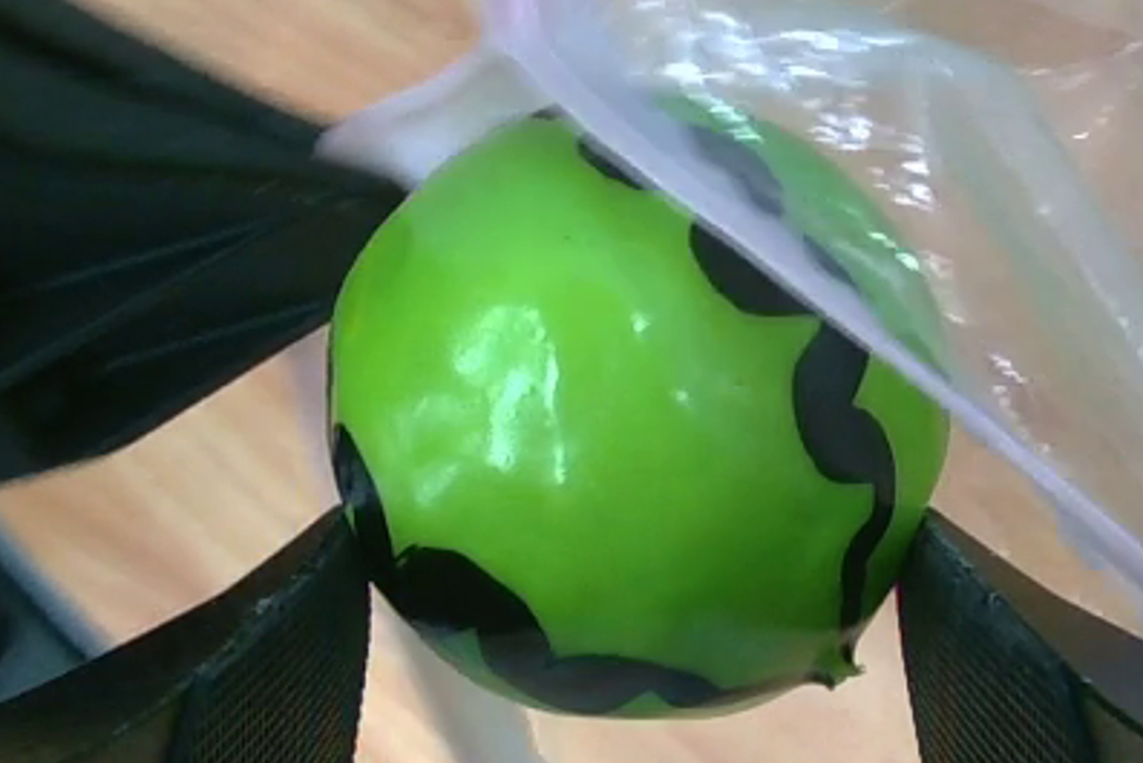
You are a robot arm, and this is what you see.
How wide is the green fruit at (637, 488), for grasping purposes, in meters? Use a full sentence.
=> The real-world width of the green fruit at (637, 488) is close to 0.073 meters.
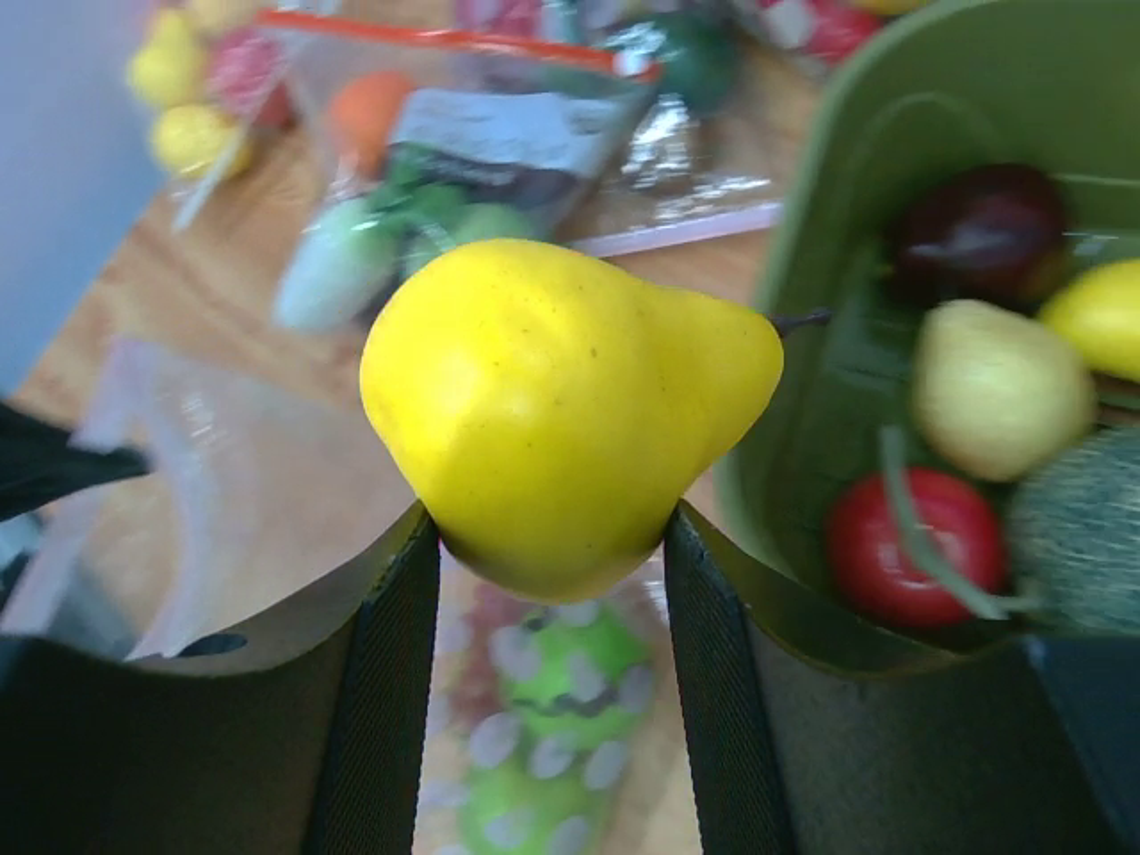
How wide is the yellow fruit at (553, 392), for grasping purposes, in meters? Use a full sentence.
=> The real-world width of the yellow fruit at (553, 392) is close to 0.064 meters.
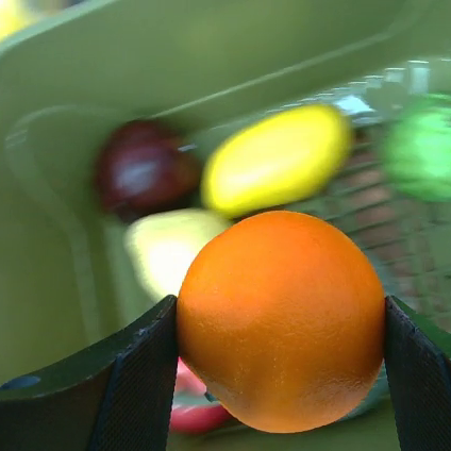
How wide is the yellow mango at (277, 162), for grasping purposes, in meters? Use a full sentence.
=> The real-world width of the yellow mango at (277, 162) is close to 0.064 meters.
